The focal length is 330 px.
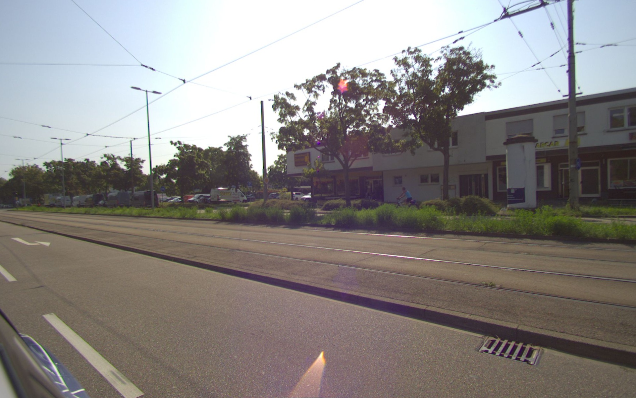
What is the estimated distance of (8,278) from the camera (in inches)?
264

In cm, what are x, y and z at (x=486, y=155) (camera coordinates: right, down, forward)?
(1337, -317, 2554)

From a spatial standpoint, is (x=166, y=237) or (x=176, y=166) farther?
(x=176, y=166)

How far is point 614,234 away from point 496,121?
1923 centimetres

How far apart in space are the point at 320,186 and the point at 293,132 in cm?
1629

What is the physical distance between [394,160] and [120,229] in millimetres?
22527

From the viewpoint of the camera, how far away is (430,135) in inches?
800

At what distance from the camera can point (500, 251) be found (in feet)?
24.9

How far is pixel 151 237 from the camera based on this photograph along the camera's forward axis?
1308 centimetres

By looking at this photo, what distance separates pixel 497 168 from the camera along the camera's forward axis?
2679 cm

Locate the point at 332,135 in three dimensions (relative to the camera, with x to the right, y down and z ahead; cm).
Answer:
(163, -501, 2738)

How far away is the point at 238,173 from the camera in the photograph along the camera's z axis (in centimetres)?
4648

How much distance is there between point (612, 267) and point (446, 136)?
612 inches

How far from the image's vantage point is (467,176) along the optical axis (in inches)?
1128

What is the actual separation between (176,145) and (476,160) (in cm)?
3824

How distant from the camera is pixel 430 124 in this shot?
2020 cm

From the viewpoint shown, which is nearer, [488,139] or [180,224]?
[180,224]

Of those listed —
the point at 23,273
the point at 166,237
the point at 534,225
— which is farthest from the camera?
the point at 166,237

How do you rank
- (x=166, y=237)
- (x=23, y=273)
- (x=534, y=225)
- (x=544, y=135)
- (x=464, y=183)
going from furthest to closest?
(x=464, y=183) > (x=544, y=135) > (x=166, y=237) > (x=534, y=225) > (x=23, y=273)

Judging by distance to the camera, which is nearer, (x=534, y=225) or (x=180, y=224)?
(x=534, y=225)

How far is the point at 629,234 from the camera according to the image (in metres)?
7.92

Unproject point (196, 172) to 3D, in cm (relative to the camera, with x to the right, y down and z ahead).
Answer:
(-1573, -331, 4474)

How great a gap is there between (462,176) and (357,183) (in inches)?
598
